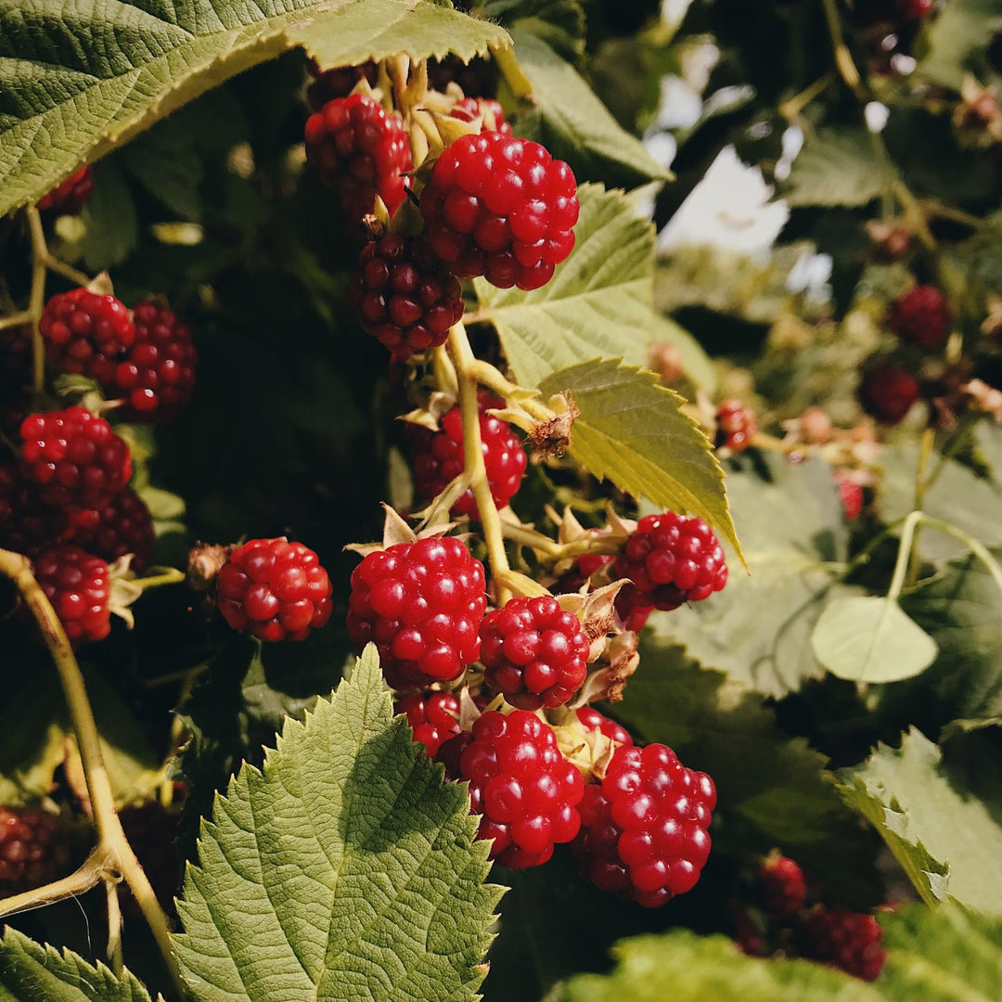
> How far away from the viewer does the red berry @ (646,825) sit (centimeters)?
15.7 cm
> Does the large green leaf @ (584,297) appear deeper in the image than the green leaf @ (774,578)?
no
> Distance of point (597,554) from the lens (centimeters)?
17.7 cm
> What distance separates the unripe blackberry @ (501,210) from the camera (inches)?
6.0 in
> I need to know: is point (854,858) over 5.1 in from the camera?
yes
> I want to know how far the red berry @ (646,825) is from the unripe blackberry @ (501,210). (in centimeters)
7.9 cm
